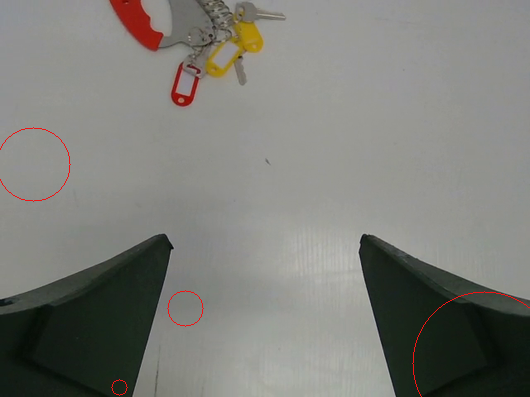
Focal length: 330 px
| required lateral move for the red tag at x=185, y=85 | Left |
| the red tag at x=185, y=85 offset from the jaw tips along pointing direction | 0.215 m |
